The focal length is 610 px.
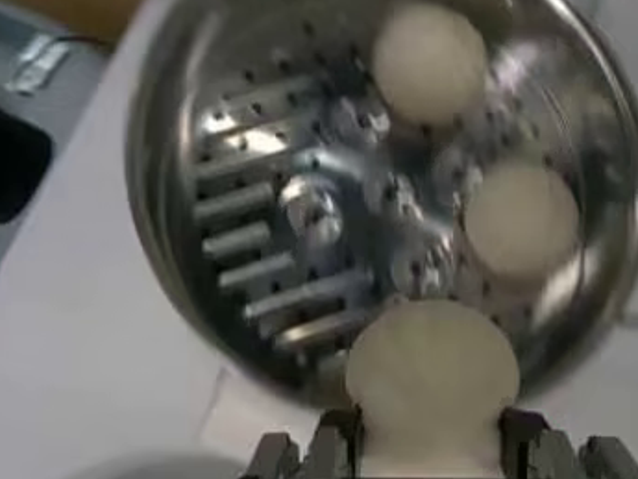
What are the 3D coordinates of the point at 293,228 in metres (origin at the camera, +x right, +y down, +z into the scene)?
(-0.015, -0.007, 0.387)

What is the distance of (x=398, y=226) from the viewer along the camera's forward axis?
39.3cm

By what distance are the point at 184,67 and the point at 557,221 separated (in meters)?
0.241

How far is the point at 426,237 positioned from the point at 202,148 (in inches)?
5.99

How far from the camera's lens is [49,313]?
511 mm

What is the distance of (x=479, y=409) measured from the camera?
216 millimetres

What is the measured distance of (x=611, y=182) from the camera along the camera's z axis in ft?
1.174

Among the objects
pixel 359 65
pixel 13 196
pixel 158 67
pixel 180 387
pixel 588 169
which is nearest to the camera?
pixel 158 67

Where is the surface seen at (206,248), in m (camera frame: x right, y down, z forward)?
(-0.067, 0.006, 0.380)

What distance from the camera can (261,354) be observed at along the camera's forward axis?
0.361m

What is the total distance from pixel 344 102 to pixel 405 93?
4.3 centimetres

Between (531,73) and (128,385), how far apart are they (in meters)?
0.390

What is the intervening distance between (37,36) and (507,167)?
1.007 m

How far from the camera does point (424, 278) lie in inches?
15.20

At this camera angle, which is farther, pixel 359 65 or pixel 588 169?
pixel 359 65

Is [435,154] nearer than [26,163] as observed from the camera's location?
Yes

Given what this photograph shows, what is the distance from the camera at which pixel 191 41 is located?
369 millimetres

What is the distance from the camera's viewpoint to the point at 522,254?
360 millimetres

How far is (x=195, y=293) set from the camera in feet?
1.208

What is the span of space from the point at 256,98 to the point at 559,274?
22.7cm

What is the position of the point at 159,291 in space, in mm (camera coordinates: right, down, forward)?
(-129, 44, 520)

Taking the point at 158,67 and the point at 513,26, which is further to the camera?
the point at 513,26

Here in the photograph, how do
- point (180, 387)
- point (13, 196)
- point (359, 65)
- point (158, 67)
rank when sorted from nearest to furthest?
point (158, 67) → point (359, 65) → point (180, 387) → point (13, 196)
